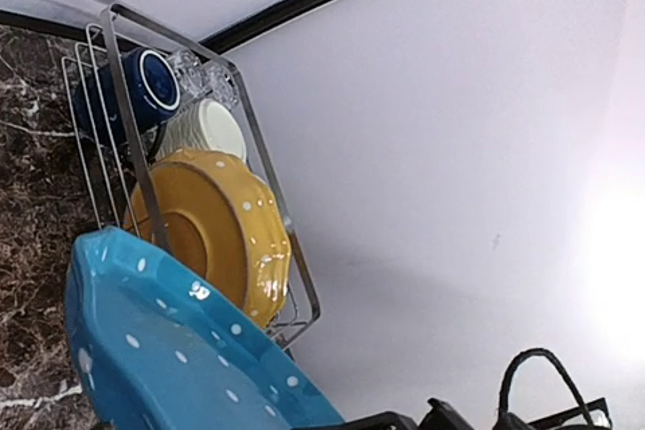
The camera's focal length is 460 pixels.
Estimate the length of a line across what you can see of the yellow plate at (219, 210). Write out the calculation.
Real size ≈ 15.8 cm
Edge pixels: (157, 161), (285, 282)
Size in the image = √((285 − 157)² + (282 − 161)²) = 176 px
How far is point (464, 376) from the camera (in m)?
0.772
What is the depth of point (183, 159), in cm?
39.6
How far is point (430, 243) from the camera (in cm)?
76.2
